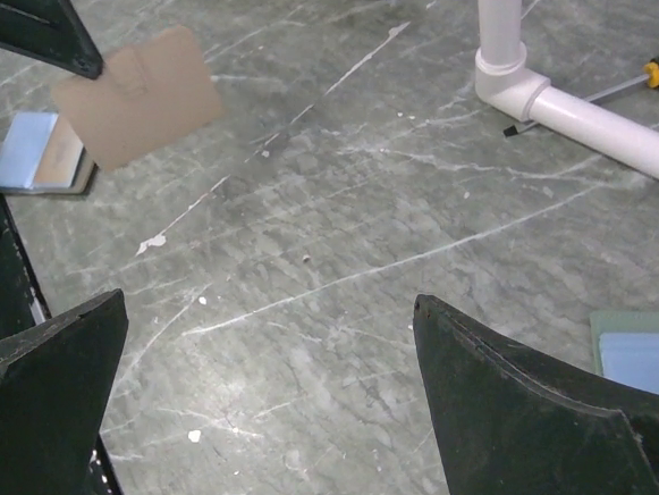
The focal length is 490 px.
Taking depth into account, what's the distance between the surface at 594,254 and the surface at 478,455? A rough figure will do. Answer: The actual distance between the surface at 594,254 and the surface at 478,455 is close to 0.28 metres.
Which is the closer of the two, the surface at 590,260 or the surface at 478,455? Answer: Comparing the surface at 590,260 and the surface at 478,455, the smaller distance from the camera belongs to the surface at 478,455.
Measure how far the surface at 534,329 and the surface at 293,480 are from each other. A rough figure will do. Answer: In the real scene, the surface at 534,329 and the surface at 293,480 are separated by 0.19 metres, point to point.
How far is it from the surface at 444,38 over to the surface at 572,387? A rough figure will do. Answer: The segment joining the surface at 444,38 and the surface at 572,387 has a length of 0.41 metres.
